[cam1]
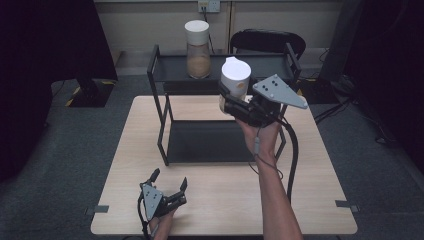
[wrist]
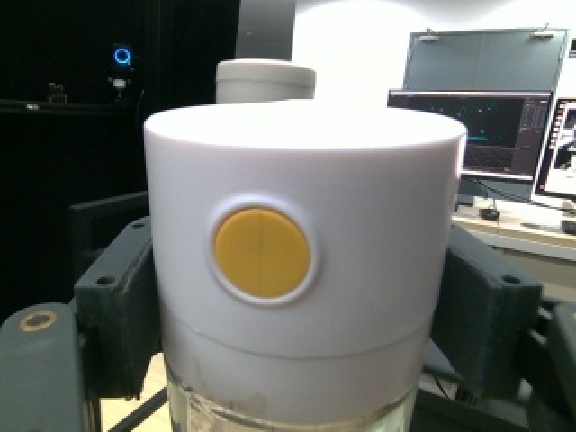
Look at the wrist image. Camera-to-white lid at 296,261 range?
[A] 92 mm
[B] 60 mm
B
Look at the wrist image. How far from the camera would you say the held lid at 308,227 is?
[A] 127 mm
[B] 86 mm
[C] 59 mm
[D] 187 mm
C
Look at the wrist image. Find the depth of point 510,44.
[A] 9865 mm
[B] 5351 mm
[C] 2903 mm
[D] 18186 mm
C
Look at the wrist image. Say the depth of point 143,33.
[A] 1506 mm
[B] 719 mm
A
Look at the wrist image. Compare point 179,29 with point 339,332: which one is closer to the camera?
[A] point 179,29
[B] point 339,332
B
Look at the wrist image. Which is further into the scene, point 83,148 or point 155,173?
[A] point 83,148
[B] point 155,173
A
